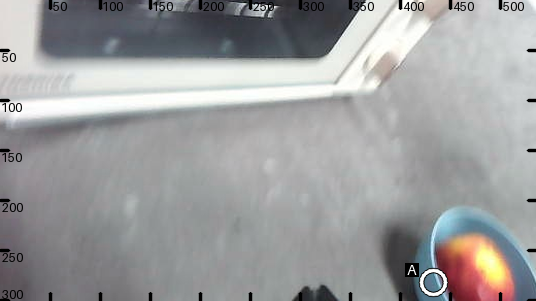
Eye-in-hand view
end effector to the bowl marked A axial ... 222mm
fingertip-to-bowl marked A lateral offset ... right: 94mm
